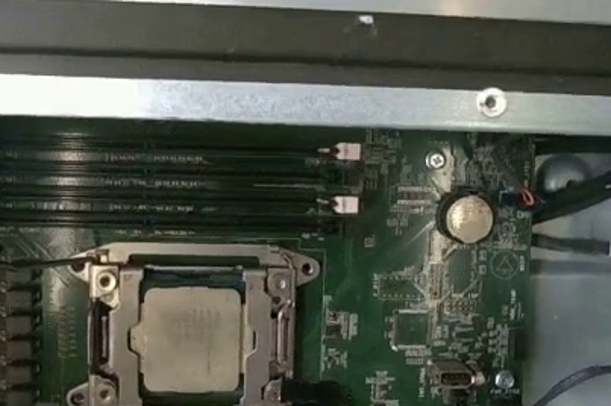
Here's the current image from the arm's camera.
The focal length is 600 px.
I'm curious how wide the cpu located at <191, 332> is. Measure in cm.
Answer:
The cpu located at <191, 332>: about 4.5cm.
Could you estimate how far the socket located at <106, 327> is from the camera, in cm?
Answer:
24.5cm or so.
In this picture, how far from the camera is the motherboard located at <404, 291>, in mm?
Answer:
258mm.
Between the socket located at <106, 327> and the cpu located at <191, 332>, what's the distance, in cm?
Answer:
roughly 3.5cm
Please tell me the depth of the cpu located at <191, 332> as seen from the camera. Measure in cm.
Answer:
Estimated at 24.5cm.
